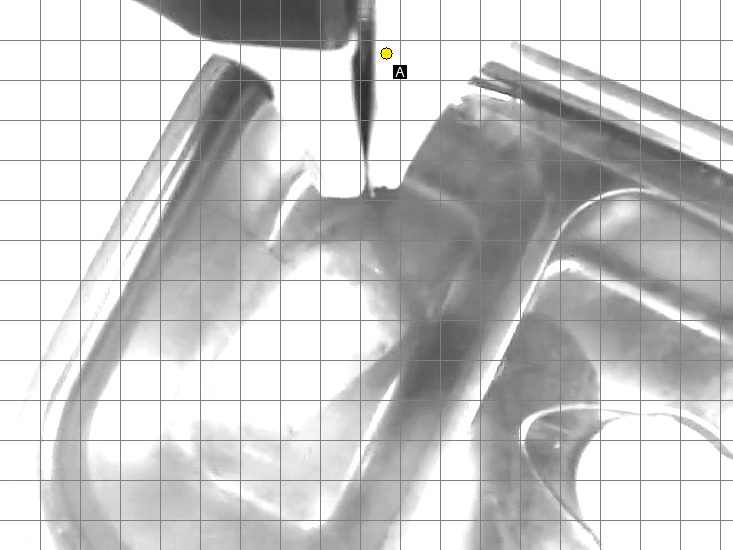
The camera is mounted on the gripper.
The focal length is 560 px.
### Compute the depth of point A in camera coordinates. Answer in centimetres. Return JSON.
{"value_cm": 7.0}

